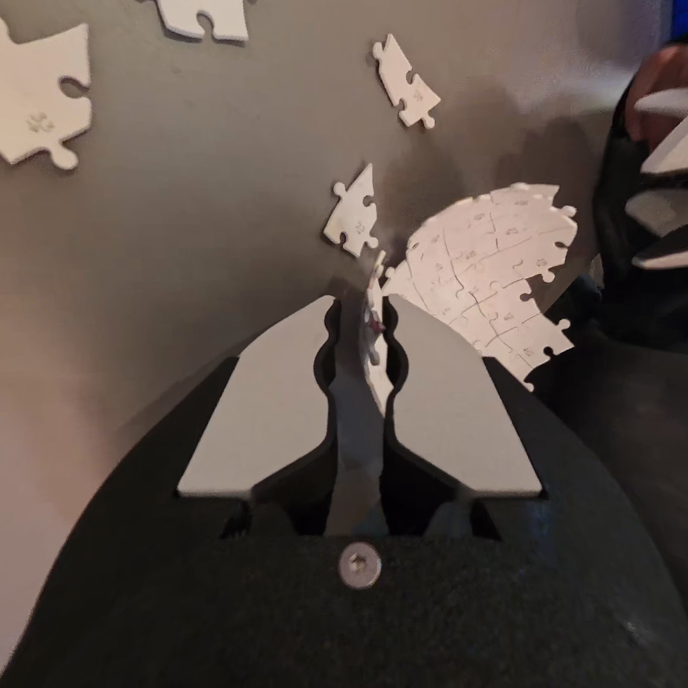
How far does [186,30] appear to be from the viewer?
110 mm

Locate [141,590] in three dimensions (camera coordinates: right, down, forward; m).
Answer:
(-0.027, 0.033, 0.050)

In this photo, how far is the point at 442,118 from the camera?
0.592 feet

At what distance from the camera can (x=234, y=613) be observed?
0.05 meters

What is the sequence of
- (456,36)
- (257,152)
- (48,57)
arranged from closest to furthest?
(48,57), (257,152), (456,36)

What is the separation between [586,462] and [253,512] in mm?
63

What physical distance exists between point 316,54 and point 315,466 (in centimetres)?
15.7

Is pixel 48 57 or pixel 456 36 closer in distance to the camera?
pixel 48 57

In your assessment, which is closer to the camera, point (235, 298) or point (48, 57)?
point (48, 57)

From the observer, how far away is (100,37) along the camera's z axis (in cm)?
10.3

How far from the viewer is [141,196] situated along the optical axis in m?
0.12

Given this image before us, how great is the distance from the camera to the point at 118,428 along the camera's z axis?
136mm

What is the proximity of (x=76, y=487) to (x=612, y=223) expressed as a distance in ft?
1.33

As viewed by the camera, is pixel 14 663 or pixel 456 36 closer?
pixel 14 663

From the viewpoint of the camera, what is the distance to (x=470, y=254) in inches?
6.85

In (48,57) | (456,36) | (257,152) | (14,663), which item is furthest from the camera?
(456,36)

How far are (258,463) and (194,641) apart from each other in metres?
0.03

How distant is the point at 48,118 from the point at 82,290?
0.05m

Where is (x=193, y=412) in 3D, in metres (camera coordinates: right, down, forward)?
(-0.033, 0.015, 0.081)

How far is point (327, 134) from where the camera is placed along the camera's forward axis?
148 millimetres

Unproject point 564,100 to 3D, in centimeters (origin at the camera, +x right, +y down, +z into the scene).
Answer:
(16.5, -18.2, 23.8)

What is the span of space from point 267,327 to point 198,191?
0.06 metres

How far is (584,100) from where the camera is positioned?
0.25 metres
